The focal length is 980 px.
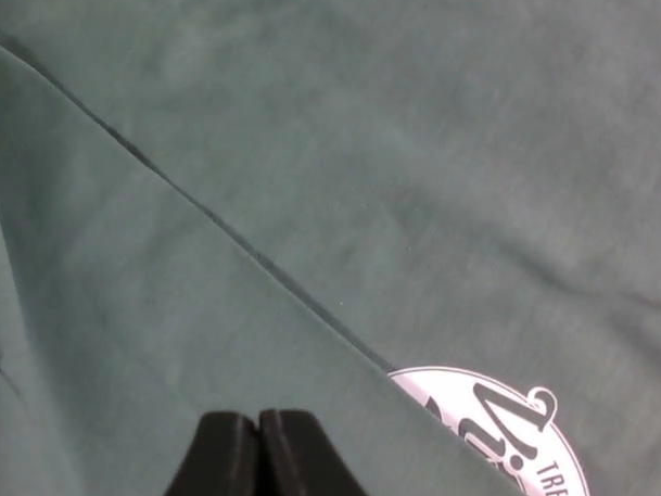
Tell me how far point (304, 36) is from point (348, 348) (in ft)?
0.325

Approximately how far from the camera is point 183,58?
0.310 metres

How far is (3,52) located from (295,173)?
103 millimetres

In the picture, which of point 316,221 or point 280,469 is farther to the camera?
point 316,221

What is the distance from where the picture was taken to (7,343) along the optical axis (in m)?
0.281

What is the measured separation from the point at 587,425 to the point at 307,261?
0.093 meters

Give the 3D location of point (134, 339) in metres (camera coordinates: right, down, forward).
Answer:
(-0.060, 0.028, 0.297)

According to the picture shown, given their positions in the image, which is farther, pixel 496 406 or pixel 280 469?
pixel 496 406

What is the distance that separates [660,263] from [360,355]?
0.298 feet

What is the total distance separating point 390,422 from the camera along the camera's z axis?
0.294m

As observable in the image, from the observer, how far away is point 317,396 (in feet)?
0.968

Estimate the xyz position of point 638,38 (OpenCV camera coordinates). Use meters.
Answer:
(0.092, -0.064, 0.310)

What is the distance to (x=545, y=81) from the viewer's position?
30.8 cm

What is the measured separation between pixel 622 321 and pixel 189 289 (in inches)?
5.01

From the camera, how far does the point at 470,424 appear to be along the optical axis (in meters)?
0.294

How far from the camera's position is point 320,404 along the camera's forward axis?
29.5cm

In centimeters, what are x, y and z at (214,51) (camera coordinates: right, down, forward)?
(-3.7, -6.3, 31.0)

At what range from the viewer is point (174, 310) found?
299mm

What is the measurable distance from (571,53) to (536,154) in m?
0.033

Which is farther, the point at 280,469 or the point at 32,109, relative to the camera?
the point at 32,109

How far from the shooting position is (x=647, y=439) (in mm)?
293
